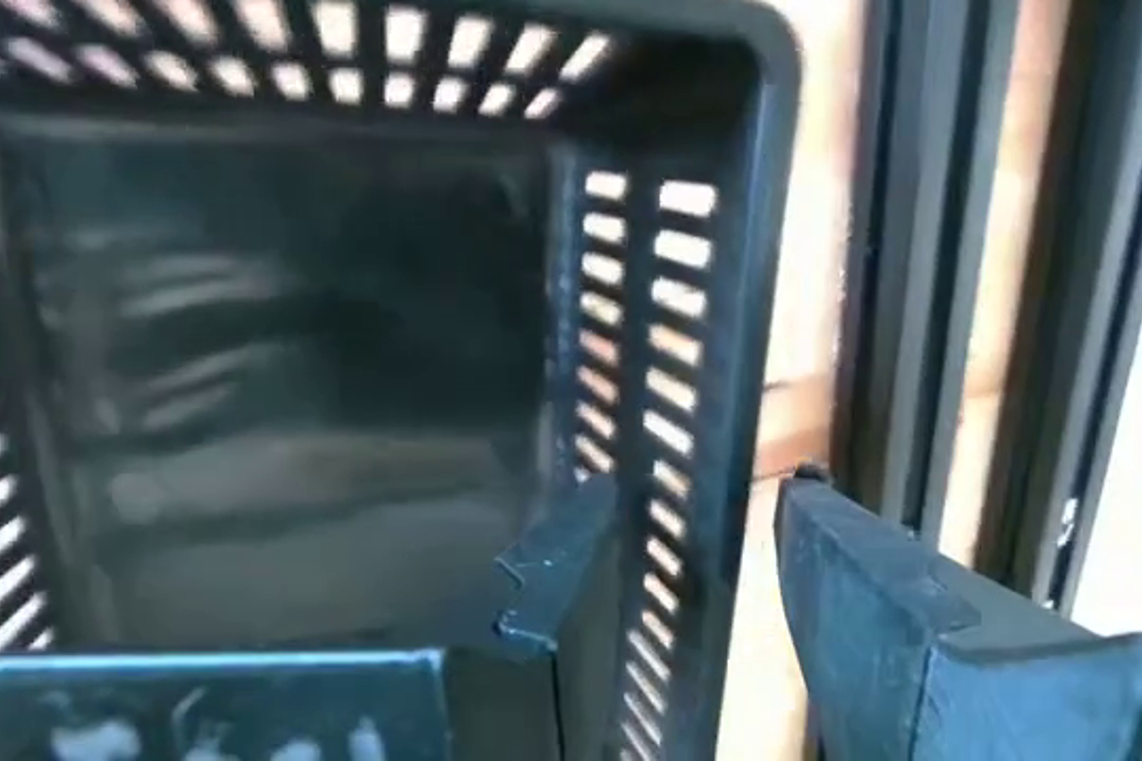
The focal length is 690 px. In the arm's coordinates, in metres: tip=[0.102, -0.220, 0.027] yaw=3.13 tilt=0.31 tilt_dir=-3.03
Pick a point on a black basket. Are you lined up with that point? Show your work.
Black basket: pixel (364, 233)
Where the gripper would land: (706, 498)
Offset right in the picture ≈ -0.049 m
Offset up in the picture ≈ 0.038 m
Picture right, in the arm's axes = (cos(yaw), sin(yaw)) = (cos(3.13), sin(3.13)) = (-1.000, 0.012)
Picture up, in the arm's axes = (-sin(yaw), cos(yaw)) = (-0.012, -1.000)
Move = offset right * picture right + offset up * picture up = -0.049 * (-1.000, 0.012) + 0.038 * (-0.012, -1.000) = (0.049, -0.039) m
Goal = tip + move = (0.102, -0.220) + (0.049, -0.039) = (0.151, -0.259) m
Length of the move = sqrt(0.049^2 + (-0.039)^2) = 0.063 m
Lined up (within 0.02 m)? 0.063 >= 0.02, so no
